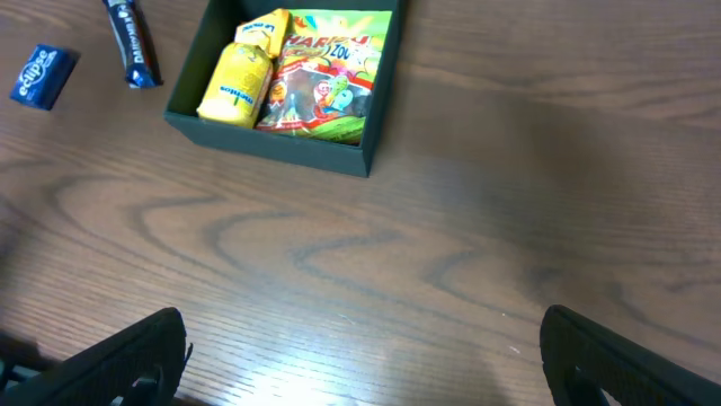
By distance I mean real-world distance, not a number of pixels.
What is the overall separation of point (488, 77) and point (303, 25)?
220 mm

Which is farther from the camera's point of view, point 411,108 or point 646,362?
point 411,108

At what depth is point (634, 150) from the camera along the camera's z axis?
381 mm

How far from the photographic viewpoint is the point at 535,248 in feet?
1.191

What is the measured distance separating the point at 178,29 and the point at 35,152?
22.7cm

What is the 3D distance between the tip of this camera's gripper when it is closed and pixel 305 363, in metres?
0.288

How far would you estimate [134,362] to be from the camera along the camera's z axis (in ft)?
0.259

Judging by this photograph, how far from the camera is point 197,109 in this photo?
1.226ft

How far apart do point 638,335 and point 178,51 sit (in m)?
0.591

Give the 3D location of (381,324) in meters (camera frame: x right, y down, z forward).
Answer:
(0.024, 0.120, 0.356)

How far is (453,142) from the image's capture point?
39.8 cm

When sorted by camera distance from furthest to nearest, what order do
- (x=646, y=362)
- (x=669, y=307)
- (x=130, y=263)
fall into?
(x=130, y=263)
(x=669, y=307)
(x=646, y=362)

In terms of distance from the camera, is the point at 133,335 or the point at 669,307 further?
the point at 669,307

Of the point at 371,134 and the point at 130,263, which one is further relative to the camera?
the point at 130,263

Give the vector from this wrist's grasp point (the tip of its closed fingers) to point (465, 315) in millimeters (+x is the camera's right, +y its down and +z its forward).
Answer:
(105, 75, 257)

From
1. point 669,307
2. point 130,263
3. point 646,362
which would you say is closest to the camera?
point 646,362

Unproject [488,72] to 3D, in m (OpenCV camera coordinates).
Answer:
(0.150, -0.147, 0.417)

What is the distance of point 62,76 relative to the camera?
451mm

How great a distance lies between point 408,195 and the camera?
38.7 cm

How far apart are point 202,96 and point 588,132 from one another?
41.9cm

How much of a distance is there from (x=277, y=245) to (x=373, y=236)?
10.1 centimetres

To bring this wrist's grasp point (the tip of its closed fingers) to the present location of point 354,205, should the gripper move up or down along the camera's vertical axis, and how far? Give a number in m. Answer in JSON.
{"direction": "up", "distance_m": 0.030}

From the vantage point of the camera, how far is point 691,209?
36.1 cm

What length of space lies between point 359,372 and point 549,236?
0.230 metres

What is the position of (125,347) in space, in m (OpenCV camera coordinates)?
(-0.049, 0.031, 0.076)

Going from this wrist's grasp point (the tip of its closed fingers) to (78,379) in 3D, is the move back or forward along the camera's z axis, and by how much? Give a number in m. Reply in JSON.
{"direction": "back", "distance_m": 0.030}

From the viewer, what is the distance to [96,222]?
405mm
